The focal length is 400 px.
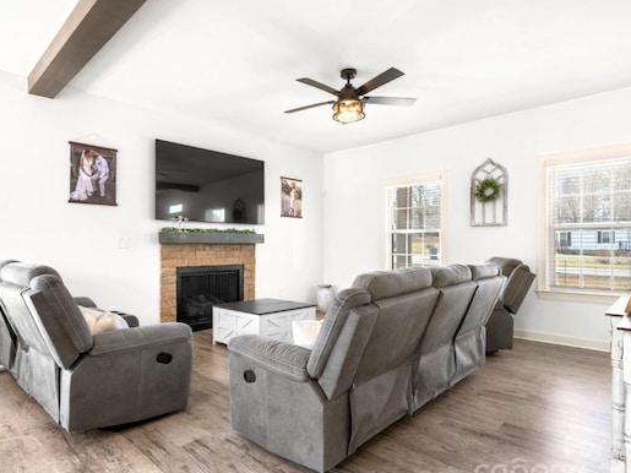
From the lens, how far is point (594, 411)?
110 inches

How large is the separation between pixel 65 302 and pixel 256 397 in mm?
1158

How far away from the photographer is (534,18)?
303 cm

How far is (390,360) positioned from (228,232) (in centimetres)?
367

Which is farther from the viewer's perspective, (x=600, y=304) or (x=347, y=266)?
(x=347, y=266)

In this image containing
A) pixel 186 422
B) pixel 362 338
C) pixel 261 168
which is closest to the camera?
pixel 362 338

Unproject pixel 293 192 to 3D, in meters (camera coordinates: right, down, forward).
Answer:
(-0.38, -0.72, 6.62)

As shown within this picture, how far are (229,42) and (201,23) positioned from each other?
319 millimetres

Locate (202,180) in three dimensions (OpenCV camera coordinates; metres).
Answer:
(-1.52, -0.75, 5.26)

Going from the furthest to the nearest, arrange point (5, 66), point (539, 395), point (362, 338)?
point (5, 66) > point (539, 395) > point (362, 338)

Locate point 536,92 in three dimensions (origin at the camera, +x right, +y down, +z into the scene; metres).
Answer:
(2.40, -1.57, 4.47)

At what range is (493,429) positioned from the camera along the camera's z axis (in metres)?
2.49

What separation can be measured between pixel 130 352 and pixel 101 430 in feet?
1.77

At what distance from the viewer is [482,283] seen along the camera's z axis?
3.03 metres

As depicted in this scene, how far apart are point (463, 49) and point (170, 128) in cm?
349

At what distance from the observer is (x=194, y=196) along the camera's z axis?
5.17 meters

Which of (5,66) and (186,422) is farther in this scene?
(5,66)

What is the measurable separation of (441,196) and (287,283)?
2724mm

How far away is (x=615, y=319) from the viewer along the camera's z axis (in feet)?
7.01

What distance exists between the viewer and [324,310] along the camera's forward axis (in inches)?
256

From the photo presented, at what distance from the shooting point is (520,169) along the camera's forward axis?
5.07 meters

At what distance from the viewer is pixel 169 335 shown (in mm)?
2508

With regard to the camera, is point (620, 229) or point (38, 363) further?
point (620, 229)
